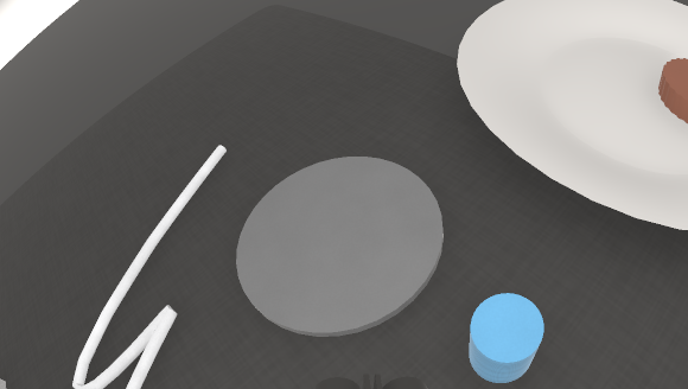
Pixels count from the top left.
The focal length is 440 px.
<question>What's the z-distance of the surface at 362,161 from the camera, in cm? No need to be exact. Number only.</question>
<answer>21</answer>
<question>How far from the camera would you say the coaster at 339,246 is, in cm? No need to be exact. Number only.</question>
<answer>18</answer>
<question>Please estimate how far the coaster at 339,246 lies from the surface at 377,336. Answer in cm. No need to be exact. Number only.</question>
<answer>4</answer>
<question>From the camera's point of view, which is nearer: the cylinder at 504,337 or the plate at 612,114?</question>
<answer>cylinder</answer>
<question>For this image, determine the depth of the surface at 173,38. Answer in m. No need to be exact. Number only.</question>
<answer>0.41</answer>
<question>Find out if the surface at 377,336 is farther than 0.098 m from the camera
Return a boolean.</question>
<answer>True</answer>
